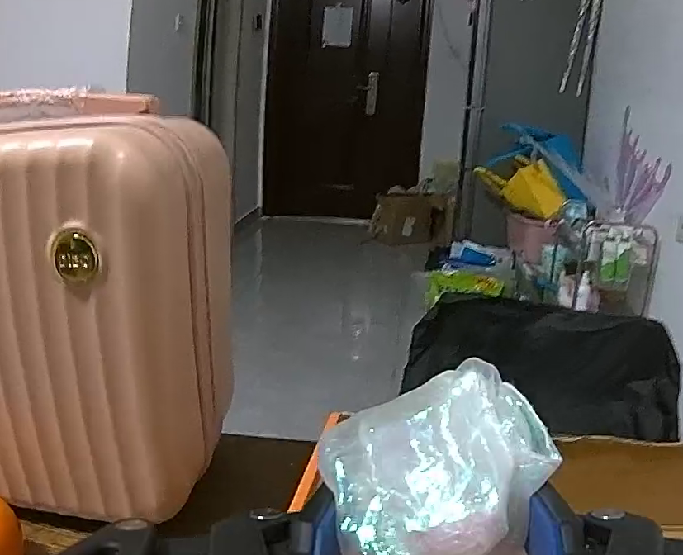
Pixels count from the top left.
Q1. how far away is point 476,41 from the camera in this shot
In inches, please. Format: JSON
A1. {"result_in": 105.1}

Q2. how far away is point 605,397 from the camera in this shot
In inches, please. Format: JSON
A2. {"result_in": 40.7}

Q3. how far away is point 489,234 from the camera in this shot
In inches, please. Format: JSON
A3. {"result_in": 113.9}

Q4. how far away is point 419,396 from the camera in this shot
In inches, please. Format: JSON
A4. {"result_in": 5.8}

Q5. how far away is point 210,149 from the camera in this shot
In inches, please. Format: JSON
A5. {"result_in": 14.7}

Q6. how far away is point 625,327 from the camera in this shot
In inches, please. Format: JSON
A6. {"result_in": 39.9}

